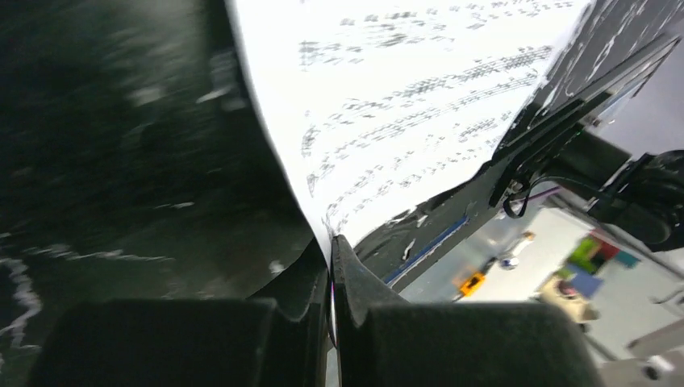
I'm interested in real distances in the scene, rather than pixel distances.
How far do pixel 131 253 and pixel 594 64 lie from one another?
359mm

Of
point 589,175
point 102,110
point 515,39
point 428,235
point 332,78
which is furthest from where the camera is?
point 589,175

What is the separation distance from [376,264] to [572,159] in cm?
25.2

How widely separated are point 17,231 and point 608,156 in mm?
428

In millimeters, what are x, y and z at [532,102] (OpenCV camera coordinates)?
(139, -66, 244)

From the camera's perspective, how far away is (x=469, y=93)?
6.71 inches

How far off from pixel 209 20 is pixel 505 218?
1.689 ft

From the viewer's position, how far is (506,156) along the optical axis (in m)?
0.296

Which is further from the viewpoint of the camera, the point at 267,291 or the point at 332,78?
the point at 332,78

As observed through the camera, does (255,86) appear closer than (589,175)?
Yes

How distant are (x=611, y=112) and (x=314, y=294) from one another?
606mm

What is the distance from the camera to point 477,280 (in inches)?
28.38

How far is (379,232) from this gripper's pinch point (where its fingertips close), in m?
0.071

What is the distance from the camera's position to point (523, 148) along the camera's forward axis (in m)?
0.320

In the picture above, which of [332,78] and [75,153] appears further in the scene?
[332,78]

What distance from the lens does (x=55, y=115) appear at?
2.49 inches

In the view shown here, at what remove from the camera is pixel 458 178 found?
24.2 cm

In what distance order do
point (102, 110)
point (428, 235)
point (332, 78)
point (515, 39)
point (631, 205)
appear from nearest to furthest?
point (102, 110) → point (332, 78) → point (515, 39) → point (428, 235) → point (631, 205)

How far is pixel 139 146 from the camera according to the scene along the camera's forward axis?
0.077 m

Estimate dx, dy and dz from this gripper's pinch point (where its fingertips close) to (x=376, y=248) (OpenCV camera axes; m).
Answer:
(0.029, 0.017, 0.081)

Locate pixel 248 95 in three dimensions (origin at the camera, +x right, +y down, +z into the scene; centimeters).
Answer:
(-2.2, -2.6, 8.8)

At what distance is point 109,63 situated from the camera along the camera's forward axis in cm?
6.3

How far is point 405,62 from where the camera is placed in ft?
0.401

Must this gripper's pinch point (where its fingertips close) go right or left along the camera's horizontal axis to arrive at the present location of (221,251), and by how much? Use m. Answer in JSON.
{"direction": "left", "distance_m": 0.037}

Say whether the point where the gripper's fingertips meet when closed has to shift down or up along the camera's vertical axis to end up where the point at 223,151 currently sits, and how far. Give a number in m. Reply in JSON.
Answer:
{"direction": "up", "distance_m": 0.030}

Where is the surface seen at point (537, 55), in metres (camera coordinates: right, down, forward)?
(0.115, -0.081, 0.196)

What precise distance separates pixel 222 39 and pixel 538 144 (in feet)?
1.112
